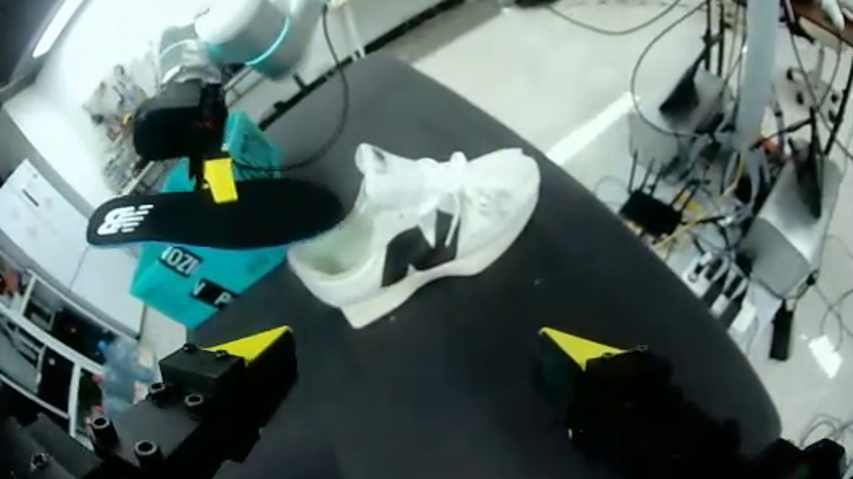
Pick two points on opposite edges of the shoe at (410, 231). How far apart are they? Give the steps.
True span ≈ 23.2 cm
Endpoints: (349, 323), (462, 156)
Span in pixels = √((462 − 349)² + (323 − 156)²) = 202 px
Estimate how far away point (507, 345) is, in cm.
30.0
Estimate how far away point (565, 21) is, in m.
2.103
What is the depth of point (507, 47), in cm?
219.4
